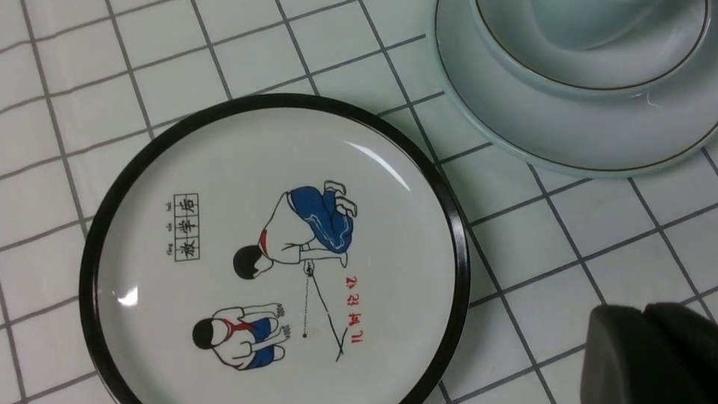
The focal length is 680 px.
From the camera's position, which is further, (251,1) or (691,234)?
(251,1)

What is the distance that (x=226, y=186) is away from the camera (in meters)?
0.366

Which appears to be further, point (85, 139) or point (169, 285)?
point (85, 139)

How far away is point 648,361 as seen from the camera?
0.097 meters

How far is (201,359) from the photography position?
1.103ft

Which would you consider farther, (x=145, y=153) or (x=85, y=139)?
(x=85, y=139)

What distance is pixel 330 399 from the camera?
0.330 m

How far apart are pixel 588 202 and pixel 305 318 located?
0.167m

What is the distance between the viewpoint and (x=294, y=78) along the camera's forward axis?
397 millimetres

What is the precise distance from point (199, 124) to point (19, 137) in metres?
0.106

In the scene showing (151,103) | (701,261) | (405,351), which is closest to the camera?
(405,351)

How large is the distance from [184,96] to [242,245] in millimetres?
100

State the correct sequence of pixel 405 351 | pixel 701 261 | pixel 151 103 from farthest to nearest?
1. pixel 151 103
2. pixel 701 261
3. pixel 405 351

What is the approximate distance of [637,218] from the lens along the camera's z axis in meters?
0.369

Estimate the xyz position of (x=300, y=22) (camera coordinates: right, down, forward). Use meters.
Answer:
(-0.036, -0.109, 0.410)

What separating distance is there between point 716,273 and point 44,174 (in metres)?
0.366

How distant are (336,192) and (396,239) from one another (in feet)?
0.136

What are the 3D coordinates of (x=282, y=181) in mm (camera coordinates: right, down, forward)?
(-41, -11, 367)

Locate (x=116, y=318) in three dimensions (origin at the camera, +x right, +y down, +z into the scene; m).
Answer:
(-0.118, 0.057, 0.336)

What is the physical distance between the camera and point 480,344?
1.134 ft

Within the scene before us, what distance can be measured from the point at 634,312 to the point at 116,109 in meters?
0.342

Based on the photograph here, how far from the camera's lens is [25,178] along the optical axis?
0.375 meters

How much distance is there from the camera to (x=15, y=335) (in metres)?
0.346
